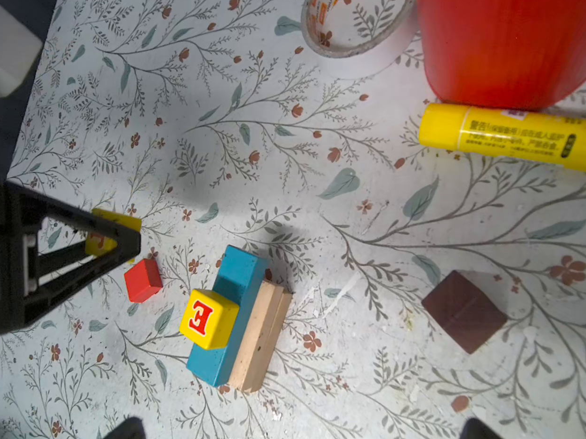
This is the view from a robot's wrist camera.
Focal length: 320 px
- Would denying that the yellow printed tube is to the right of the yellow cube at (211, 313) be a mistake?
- Yes.
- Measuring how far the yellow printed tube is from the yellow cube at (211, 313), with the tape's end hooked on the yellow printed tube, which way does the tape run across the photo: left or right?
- Left.
